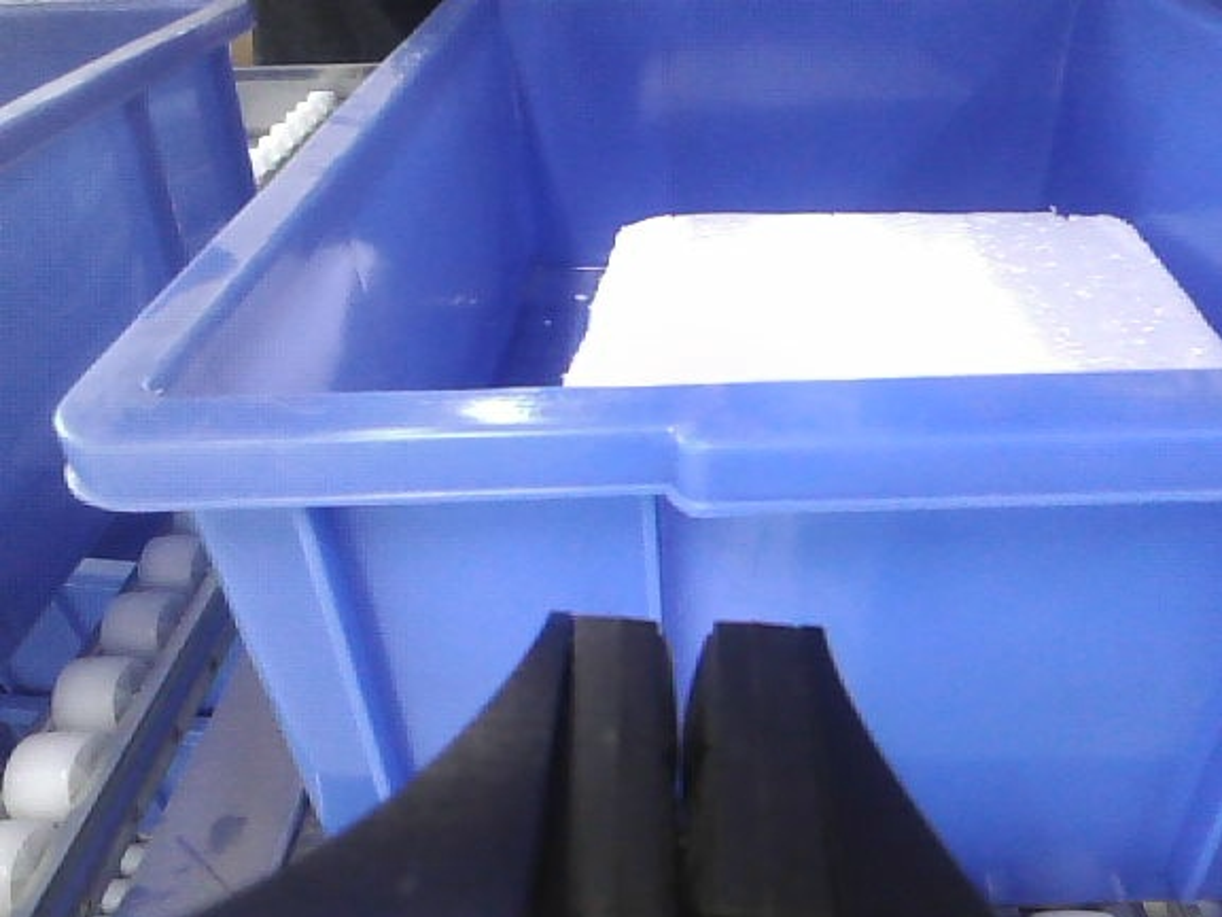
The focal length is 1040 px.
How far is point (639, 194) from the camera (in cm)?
61.8
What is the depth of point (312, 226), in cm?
27.8
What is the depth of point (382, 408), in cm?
18.7
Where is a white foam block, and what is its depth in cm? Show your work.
Position in the image: (892, 298)
Edge pixels: (592, 302), (1177, 285)
Span in the image = √((1177 − 592)² + (302 − 285)²) = 585 px
Actual span ≈ 24.1 cm
Distance from the camera = focal length × actual span / span in the image = 1040 × 24.1 / 585 = 42.8 cm
